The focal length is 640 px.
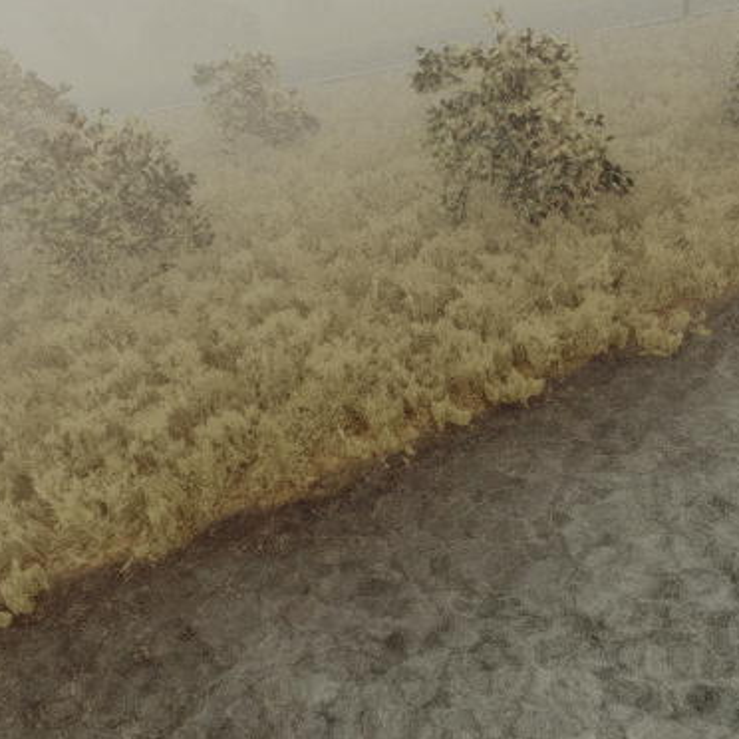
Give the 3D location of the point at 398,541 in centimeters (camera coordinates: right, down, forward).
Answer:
(24, 141, 545)

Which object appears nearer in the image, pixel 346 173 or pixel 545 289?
pixel 545 289

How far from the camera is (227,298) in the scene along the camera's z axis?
8.71 m

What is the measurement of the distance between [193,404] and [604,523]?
4302 mm

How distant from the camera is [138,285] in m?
10.3

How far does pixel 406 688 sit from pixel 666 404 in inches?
143

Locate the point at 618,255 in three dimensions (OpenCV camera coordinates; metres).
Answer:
(3.21, -1.50, 8.08)

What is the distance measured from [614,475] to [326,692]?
9.69 feet

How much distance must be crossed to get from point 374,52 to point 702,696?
24358mm

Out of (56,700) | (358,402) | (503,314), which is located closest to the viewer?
(56,700)

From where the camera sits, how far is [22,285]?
10.2 meters

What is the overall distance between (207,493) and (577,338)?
4070mm

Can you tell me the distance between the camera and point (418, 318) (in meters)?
8.02

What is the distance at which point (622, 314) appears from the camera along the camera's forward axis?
7228 millimetres

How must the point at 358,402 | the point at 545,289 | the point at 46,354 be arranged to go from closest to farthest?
the point at 358,402 < the point at 545,289 < the point at 46,354

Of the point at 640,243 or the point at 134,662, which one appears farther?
the point at 640,243

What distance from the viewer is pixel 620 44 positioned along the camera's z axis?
1719 centimetres

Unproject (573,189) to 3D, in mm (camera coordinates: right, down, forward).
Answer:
(2977, -2658, 9092)

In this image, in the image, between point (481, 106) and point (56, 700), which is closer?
point (56, 700)

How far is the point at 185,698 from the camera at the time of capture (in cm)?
469

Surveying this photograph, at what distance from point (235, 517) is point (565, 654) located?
2.97 m

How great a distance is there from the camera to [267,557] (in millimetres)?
5519
